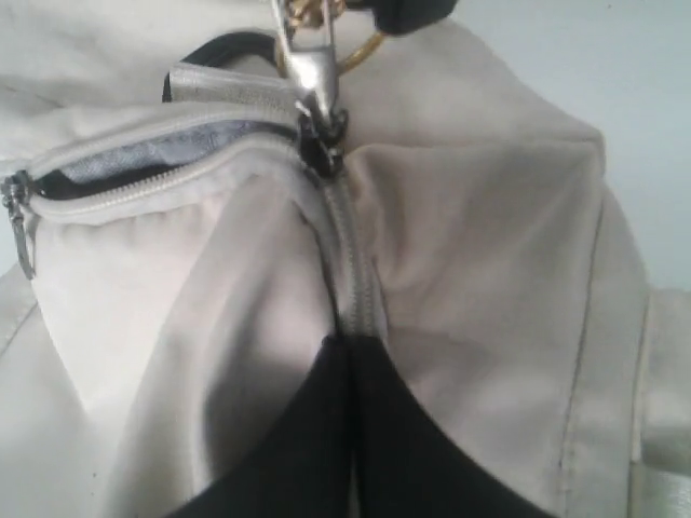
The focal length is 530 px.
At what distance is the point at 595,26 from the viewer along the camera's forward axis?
1.297 ft

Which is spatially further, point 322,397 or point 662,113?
point 662,113

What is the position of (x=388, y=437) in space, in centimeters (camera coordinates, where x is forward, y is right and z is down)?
(7.7, 0.6, 2.9)

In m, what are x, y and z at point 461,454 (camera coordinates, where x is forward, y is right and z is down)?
(0.074, 0.016, 0.030)

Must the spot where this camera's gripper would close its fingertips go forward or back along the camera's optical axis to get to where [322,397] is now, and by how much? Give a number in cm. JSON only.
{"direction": "back", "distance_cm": 3.1}

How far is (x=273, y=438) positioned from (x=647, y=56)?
391mm

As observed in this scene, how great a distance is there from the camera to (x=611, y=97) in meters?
0.353

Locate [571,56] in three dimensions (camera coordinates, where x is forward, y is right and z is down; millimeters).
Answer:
(383, 163, -127)

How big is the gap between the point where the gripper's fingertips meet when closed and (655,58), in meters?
0.354

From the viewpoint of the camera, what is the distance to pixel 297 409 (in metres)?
0.086

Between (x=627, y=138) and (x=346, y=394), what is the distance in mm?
307

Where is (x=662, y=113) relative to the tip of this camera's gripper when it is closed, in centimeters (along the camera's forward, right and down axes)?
(21.6, 19.8, -10.8)

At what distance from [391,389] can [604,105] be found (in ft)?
1.065

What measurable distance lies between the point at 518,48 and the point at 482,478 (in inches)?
15.40

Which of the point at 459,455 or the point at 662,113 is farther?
the point at 662,113

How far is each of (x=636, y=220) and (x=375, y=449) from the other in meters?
0.268

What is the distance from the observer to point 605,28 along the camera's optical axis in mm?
391

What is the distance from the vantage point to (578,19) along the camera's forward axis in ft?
1.326

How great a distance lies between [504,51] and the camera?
0.402 meters

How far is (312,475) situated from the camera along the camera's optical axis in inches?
2.68

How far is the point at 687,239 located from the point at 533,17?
0.223 metres

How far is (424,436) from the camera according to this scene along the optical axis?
3.06 inches

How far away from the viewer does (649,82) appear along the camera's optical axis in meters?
0.353
